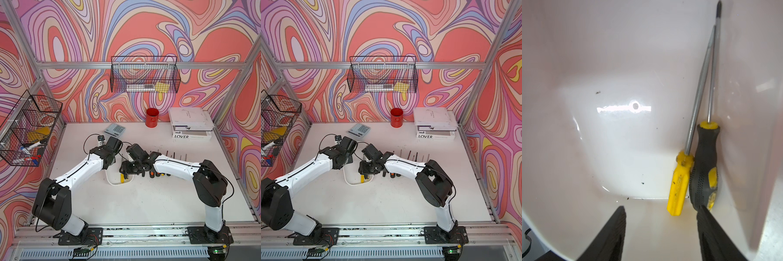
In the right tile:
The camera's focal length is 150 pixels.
Which direction along each gripper axis, and how far, to get the fingertips on the black-and-yellow-handled screwdriver near <704, 158>? (Unit: centimetres) right 3.3 centimetres, then up 1.2 centimetres, then forward 4.0 centimetres
How much do the fingers need to go left or right to get in line with the yellow-handled screwdriver near <679, 180>? (Unit: centimetres) right 1.2 centimetres
how far is the yellow-handled screwdriver near <679, 180> in front of gripper along the direction its pointing
(Unit: centimetres) ~3.9 centimetres
